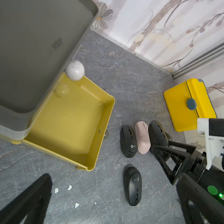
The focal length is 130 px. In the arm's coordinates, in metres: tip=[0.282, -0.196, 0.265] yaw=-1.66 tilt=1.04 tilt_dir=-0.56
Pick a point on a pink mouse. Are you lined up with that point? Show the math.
Pink mouse: pixel (143, 137)
Spot straight below the gripper: (41, 171)
Offset right in the picture ≈ 0.295 m
Offset up in the picture ≈ 0.098 m
Picture right, in the arm's axes = (cos(yaw), sin(yaw)) = (cos(-1.66), sin(-1.66)) = (-0.089, -0.996)
Picture up, in the arm's axes = (-sin(yaw), cos(yaw)) = (0.996, -0.089)
Move = offset right × picture right + offset up × picture up = 0.295 × (-0.089, -0.996) + 0.098 × (0.996, -0.089) = (0.071, -0.303) m
Target = tip + move = (0.282, -0.196) + (0.071, -0.303) = (0.353, -0.499) m
Length of the move = √(0.071² + (-0.303)²) = 0.311 m
Lined up (within 0.02 m)? 0.311 ≥ 0.02, so no
